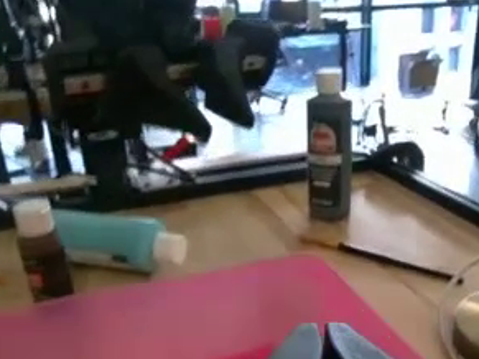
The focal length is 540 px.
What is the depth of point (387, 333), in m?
0.30
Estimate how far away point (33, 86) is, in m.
1.55
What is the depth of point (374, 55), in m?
4.72
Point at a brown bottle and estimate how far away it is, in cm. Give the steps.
Pixel: (41, 249)
Edge pixels: (20, 255), (61, 244)
Size in the image = sqrt((61 - 20)^2 + (255 - 244)^2) = 42 px
Real size: about 3.2 cm
Distance from the camera = focal length * real size / size in the image = 540 * 3.2 / 42 = 41.1 cm
